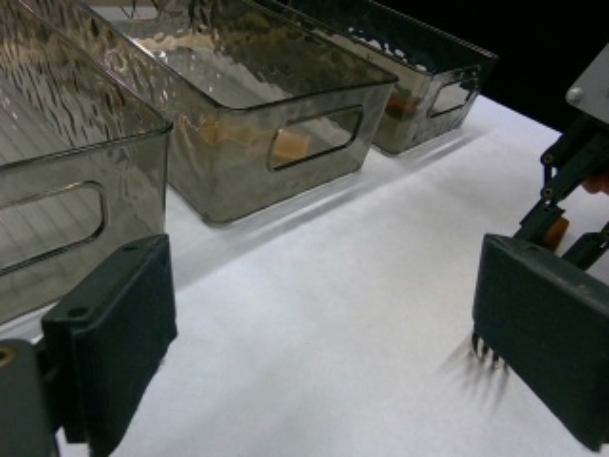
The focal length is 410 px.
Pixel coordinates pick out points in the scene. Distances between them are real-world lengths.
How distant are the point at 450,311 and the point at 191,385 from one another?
0.148m

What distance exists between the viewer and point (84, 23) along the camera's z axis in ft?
0.879

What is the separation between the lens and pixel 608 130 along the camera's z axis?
235 millimetres

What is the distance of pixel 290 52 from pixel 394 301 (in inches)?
9.22

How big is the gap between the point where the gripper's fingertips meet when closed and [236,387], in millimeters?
91

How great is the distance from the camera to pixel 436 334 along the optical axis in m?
0.223

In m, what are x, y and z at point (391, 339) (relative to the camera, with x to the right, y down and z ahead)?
(0.044, 0.057, 0.213)

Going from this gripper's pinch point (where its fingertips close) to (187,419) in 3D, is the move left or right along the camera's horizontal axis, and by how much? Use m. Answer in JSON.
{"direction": "left", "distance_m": 0.051}

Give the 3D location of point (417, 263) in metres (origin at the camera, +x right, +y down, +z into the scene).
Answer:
(0.071, 0.022, 0.264)

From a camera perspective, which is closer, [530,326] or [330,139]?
[530,326]

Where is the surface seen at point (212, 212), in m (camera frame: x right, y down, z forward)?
(-0.054, -0.009, 0.239)

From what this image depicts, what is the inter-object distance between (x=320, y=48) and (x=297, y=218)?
14.9cm

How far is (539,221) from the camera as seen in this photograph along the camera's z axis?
0.884 ft

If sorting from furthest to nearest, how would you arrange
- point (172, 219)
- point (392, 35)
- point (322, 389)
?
point (392, 35)
point (172, 219)
point (322, 389)

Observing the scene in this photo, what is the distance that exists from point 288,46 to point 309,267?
211 mm

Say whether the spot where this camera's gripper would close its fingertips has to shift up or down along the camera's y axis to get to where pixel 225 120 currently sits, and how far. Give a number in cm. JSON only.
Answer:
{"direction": "up", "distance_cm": 6.0}

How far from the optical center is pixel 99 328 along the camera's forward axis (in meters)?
0.064

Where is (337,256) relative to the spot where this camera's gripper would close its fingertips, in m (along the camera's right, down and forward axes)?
(0.014, 0.009, 0.139)

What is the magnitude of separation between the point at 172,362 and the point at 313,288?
0.276 ft

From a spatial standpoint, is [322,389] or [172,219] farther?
[172,219]

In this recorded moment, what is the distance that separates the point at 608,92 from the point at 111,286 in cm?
24.9

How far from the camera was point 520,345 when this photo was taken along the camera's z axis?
0.285 feet

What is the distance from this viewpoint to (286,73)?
365 mm

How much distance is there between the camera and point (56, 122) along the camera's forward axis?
0.879 ft

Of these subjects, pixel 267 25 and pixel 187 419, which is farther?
pixel 267 25

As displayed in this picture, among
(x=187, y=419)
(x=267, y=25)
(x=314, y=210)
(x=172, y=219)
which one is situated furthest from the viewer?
(x=267, y=25)

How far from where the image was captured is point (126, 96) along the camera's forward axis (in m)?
0.192
